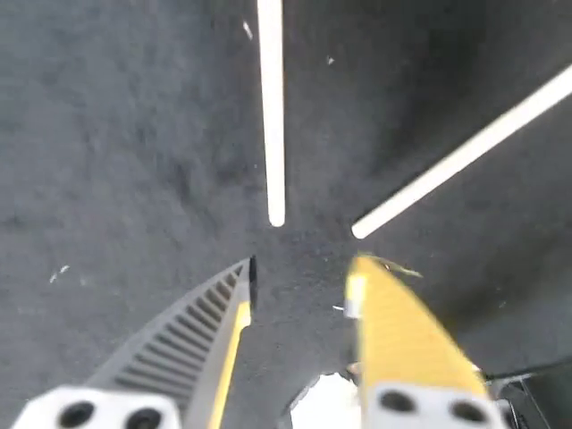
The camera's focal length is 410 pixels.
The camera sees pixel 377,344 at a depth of 9 centimetres.
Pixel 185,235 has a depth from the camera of 15 centimetres.
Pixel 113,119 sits 11 centimetres from the camera.
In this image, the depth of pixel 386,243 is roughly 16 centimetres.
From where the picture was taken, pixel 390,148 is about 13 centimetres away.
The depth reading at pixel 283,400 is 25 centimetres.
